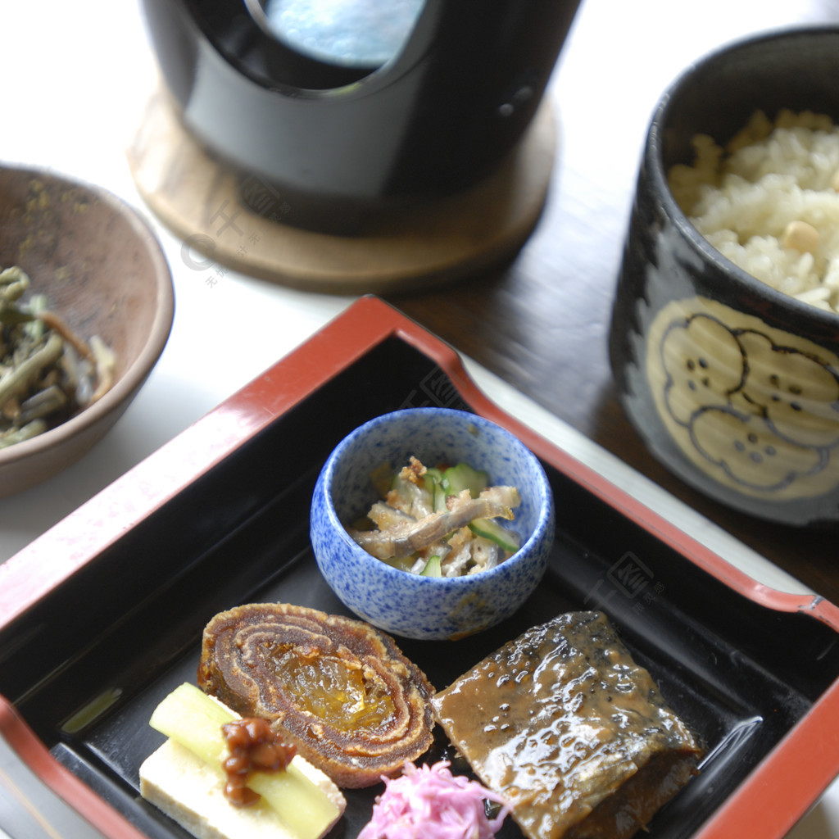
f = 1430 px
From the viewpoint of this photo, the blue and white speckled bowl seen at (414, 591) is 0.359 m away.
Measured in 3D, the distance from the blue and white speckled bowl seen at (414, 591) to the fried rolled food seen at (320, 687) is 0.037 m.
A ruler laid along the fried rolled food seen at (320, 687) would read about 0.065 m.
